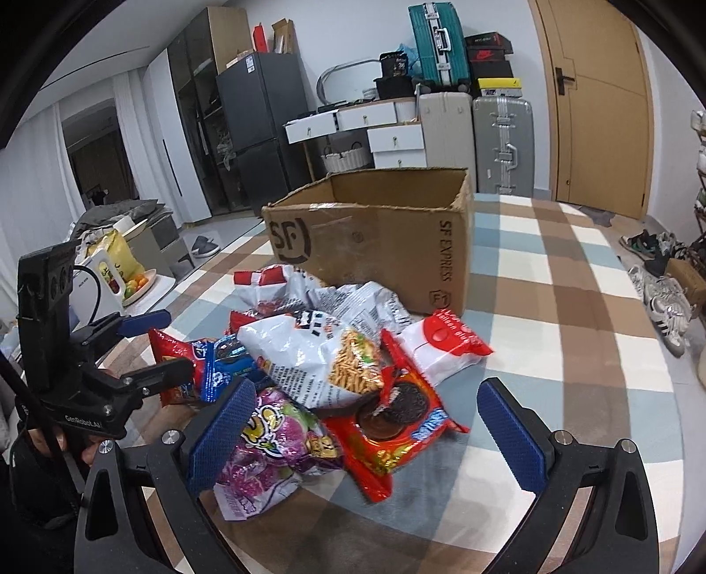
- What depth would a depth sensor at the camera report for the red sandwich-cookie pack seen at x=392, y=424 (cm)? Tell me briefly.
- 17.2 cm or so.
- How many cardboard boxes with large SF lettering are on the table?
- There is one.
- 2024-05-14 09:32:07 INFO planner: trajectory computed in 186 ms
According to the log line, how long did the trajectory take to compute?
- 186 ms
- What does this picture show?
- A pile of colourful snack packets lies on a checked tablecloth in front of an open cardboard box, with black gripper jaws in the foreground and a room with suitcases and shoes behind.
